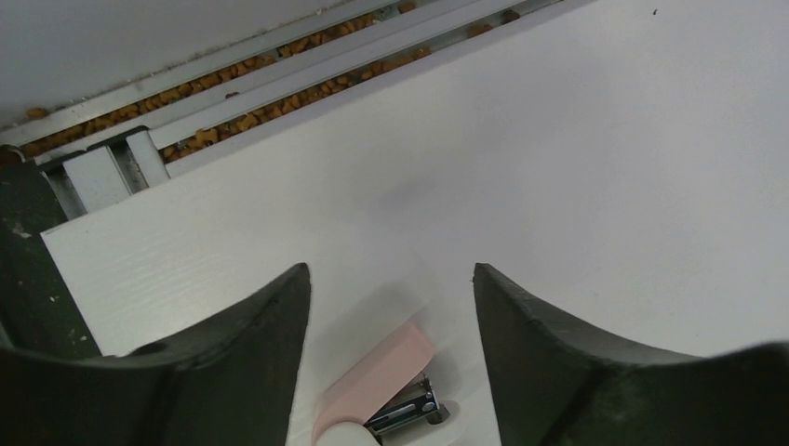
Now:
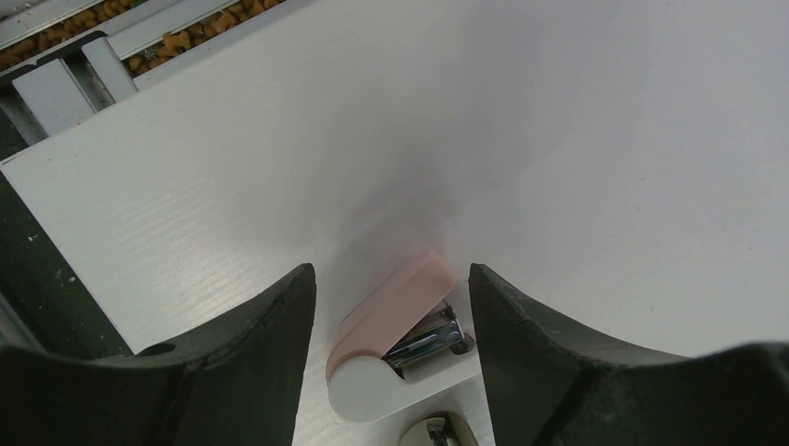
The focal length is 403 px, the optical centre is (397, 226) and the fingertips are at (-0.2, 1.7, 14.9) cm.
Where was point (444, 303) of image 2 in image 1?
[422, 375]
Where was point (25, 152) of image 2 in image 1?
[66, 225]
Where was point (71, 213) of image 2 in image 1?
[96, 278]
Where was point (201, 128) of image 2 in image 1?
[220, 211]
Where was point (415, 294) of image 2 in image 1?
[396, 366]
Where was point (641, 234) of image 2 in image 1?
[600, 318]
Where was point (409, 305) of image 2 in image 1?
[391, 376]
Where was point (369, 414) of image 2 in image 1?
out of view
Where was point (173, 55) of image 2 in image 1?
[201, 147]
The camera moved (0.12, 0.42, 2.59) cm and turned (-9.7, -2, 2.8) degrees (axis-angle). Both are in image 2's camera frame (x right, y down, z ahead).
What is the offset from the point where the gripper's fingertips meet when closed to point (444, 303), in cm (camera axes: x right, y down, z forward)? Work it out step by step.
In image 1: (422, 375)
Lens distortion: small
With the camera's turn undone = (422, 375) rotated by (9.7, 2, -2.8) degrees = (440, 300)
Disparity in x = 440 − 444 = -4 px, too small to triangulate
Estimated depth ≈ 16.1 cm
Right of the camera = (x − centre x) × depth ÷ focal length = (444 − 397) × 16.1 ÷ 403 = 1.9 cm
Down from the camera = (y − centre y) × depth ÷ focal length = (303 − 226) × 16.1 ÷ 403 = 3.1 cm
Offset = (right, down, depth) − fingertips = (1.9, 3.1, 16.1) − (-0.2, 1.7, 14.9) = (2.1, 1.4, 1.2) cm
Between the fingers? maybe
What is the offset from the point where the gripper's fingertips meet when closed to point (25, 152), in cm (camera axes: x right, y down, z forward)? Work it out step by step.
In image 1: (66, 225)
Lens distortion: small
With the camera's turn undone = (66, 225) rotated by (9.7, 2, -2.8) degrees = (84, 173)
Disparity in x = 84 − 25 = 59 px
Pixels from centre = 84 − 397 = -313 px
Depth = (focal length × move right − pixels from centre × move ahead) ÷ disparity = (403 × 0.12 − (-313) × 2.59) ÷ 59 = (48.36 − (-810.67)) ÷ 59 = 859.03 ÷ 59 = 14.6 cm
Right of the camera ≈ -13.7 cm
Down from the camera ≈ -2.7 cm
Offset = (right, down, depth) − fingertips = (-13.7, -2.7, 14.6) − (-0.2, 1.7, 14.9) = (-13.5, -4.4, -0.3) cm
Between the fingers? no
